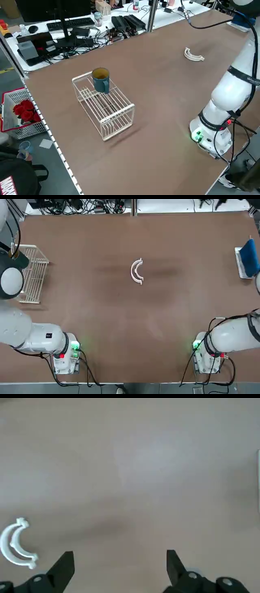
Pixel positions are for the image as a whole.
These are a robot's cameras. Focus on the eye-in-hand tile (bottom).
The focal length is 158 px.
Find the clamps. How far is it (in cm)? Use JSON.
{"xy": [14, 544], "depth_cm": 58.7}
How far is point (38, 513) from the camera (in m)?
0.589
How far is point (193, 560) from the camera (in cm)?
60.0
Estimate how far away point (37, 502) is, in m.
0.585
